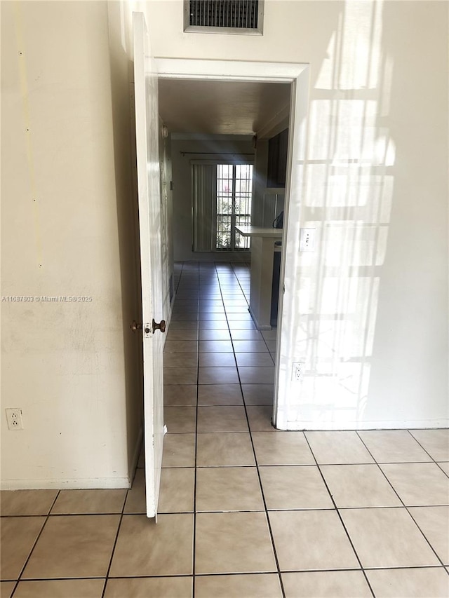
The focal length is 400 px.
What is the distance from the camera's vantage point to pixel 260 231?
419cm

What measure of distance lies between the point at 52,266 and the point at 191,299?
3.62 metres

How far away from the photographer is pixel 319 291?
7.42ft

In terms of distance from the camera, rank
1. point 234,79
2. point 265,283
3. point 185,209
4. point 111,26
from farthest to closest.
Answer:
point 185,209, point 265,283, point 234,79, point 111,26

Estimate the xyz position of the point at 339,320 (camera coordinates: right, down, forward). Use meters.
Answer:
(0.67, 0.12, 2.31)

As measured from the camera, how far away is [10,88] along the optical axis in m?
1.54

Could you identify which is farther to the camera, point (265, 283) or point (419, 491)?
point (265, 283)

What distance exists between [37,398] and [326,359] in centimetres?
157

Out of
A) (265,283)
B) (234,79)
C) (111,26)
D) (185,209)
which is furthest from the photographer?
(185,209)

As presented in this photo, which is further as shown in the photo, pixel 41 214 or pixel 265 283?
pixel 265 283

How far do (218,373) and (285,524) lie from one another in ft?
4.95

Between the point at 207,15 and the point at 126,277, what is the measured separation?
1.30 m

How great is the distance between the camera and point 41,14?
1487 millimetres

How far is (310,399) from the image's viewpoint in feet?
7.93

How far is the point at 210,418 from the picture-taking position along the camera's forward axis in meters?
2.56

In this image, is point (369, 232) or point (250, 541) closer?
point (250, 541)

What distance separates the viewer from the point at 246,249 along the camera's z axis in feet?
26.9

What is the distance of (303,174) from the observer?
82.6 inches

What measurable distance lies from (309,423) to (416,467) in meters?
0.62

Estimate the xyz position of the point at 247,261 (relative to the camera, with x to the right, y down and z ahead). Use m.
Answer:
(0.47, -0.76, 8.09)

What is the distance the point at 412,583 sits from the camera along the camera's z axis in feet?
4.95

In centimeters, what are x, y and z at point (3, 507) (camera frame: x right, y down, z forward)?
(-102, 96, 182)

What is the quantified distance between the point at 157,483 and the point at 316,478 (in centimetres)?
82
